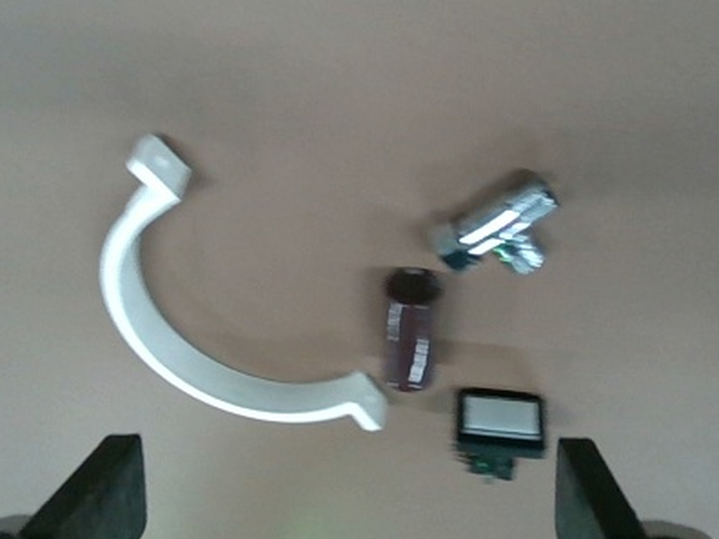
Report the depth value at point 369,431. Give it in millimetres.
440 mm
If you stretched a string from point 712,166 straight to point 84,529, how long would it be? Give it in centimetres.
28 cm
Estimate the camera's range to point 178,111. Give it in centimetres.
33 cm
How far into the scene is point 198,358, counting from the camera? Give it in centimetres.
42 cm
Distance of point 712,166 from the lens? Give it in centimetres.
30 cm
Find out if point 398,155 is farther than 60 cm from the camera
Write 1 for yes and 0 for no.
0
